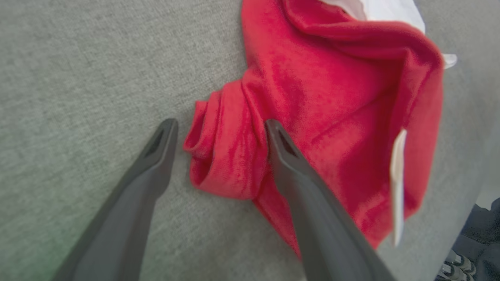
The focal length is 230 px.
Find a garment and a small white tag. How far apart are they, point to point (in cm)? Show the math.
Garment: pixel (343, 76), depth ≈ 10.6 cm
Small white tag: pixel (397, 160), depth ≈ 8.9 cm
Difference across the image ≈ 3.8 cm
Depth difference = 10.6 − 8.9 = 1.7 cm
Total distance = √(difference across the image² + depth difference²) = √(3.8² + 1.7²) = 4.2 cm
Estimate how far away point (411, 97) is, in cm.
8.8
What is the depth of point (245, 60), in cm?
11.7
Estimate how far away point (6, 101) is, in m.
0.080
